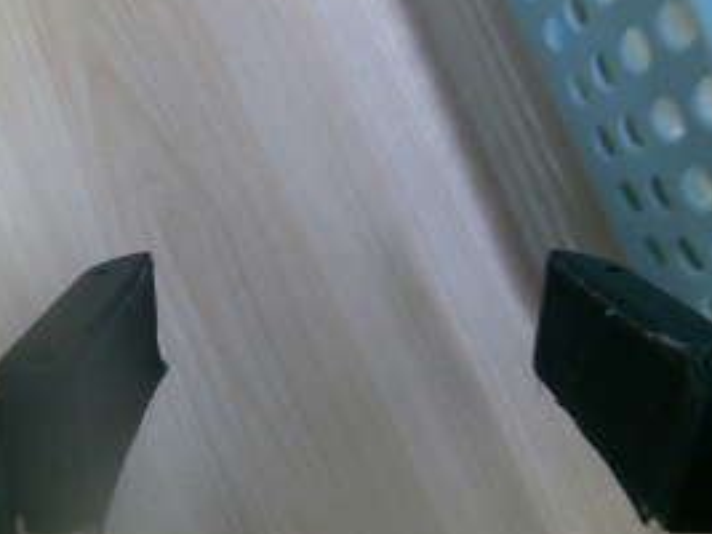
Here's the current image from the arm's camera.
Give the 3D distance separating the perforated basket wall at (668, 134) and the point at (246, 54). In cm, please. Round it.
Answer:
11 cm
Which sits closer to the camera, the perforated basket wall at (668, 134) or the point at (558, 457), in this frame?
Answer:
the perforated basket wall at (668, 134)
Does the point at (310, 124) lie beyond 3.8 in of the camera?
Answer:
yes
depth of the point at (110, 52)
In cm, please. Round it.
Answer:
17 cm
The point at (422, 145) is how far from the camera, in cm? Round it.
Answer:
17 cm
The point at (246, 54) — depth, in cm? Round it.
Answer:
17 cm
